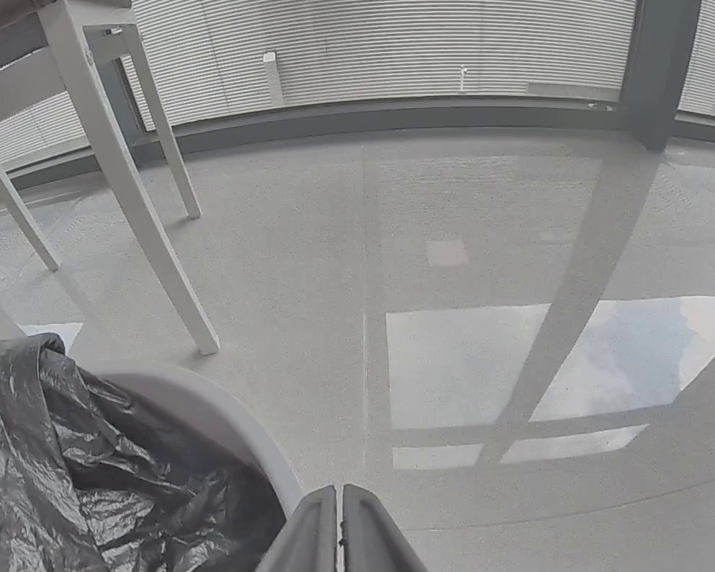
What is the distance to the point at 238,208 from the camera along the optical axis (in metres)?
0.736

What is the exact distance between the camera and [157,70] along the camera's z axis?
0.872 m

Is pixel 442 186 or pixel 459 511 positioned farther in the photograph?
pixel 442 186

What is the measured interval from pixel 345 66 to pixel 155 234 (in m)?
0.781

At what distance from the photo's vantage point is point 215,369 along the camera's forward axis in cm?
45.7

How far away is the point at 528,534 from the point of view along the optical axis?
0.292 meters

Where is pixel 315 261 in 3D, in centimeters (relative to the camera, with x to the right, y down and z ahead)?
(-6.8, -3.9, 59.5)

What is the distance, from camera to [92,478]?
15.4 cm

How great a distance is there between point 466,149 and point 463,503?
763 millimetres

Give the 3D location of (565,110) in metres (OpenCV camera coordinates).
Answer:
(0.557, -0.465, 0.872)

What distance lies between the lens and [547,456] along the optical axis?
345 mm

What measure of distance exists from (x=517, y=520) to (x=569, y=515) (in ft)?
0.179

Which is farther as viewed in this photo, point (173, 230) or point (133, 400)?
point (173, 230)

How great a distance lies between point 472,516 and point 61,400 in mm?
346

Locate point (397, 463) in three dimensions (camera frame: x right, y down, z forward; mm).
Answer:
(43, 181, 358)

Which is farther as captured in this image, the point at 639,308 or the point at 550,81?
the point at 550,81

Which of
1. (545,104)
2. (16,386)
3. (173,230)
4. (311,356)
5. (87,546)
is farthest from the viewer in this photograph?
(545,104)

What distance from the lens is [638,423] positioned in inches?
13.94

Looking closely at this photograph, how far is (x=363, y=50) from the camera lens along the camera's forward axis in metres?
0.872

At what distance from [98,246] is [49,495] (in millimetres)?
718

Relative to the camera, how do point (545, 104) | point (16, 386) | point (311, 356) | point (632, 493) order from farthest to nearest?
point (545, 104) > point (311, 356) > point (632, 493) > point (16, 386)

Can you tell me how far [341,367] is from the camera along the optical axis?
0.448m

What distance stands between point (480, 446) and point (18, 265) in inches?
39.82
